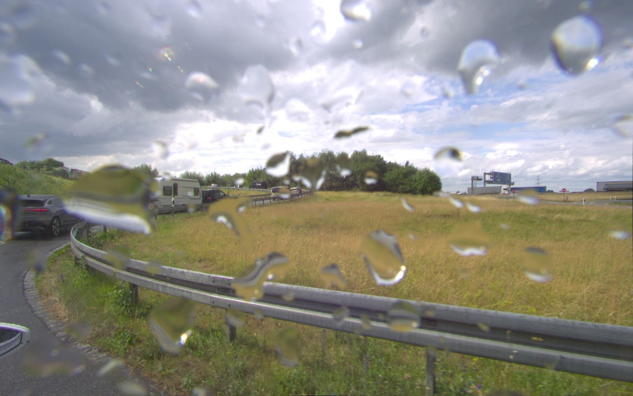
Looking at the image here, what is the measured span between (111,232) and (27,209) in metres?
2.65

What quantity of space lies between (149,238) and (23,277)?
238 inches

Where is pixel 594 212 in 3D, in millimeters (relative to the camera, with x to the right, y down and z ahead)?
(22723, 662, 26498)

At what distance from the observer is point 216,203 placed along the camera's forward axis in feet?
85.5

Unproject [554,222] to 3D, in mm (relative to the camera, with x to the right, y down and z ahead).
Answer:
(16234, 1228, 22124)

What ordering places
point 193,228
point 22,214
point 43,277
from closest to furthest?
point 43,277 < point 22,214 < point 193,228

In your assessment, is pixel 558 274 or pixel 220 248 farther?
pixel 220 248

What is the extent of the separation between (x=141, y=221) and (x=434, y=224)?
17748 mm

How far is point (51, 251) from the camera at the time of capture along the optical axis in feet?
29.8

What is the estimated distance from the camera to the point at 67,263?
7.40 metres

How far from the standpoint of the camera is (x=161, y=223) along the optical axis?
624 inches

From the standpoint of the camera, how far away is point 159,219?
1860cm

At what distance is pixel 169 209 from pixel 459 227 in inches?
715

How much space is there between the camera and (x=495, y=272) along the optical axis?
27.2 feet

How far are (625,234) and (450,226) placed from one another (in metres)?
8.88

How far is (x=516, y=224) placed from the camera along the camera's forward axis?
69.7 ft

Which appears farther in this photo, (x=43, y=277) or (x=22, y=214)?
(x=22, y=214)

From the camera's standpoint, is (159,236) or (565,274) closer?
(565,274)

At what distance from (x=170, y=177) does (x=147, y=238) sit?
13.5 m

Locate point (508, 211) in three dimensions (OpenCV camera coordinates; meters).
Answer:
(16.27, 0.59, 27.42)

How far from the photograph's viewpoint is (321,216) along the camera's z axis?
24.4 m

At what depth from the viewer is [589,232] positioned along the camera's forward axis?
62.2ft

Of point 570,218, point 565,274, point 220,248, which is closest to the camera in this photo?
point 565,274
